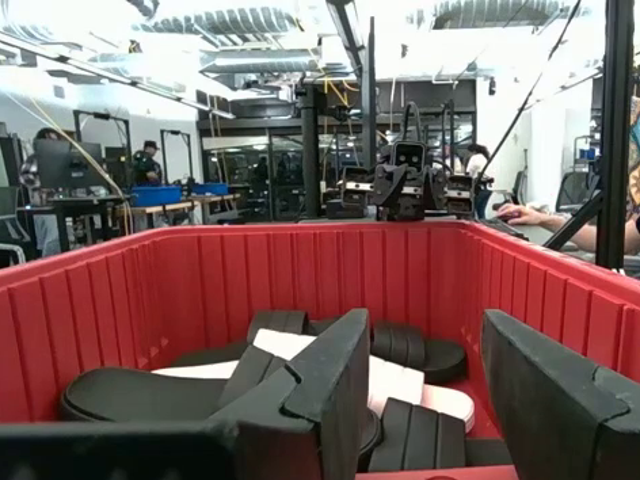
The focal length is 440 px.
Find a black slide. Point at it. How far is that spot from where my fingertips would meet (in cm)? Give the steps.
Where the fingertips would meet: at (421, 325), depth ≈ 11.0 cm
Black slide: at (423, 434), depth ≈ 35.2 cm
Ahead = object depth - fingertip depth = 35.2 - 11.0 = 24.2 cm
Right of the fingertips ≈ 2.5 cm
Down from the fingertips ≈ 13.1 cm
Straight-line distance = sqrt(ahead^2 + right^2 + down^2) = sqrt(24.2^2 + 2.5^2 + 13.1^2) = 27.6 cm
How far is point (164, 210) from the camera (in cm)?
447.0
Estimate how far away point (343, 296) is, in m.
0.599
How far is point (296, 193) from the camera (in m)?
6.011
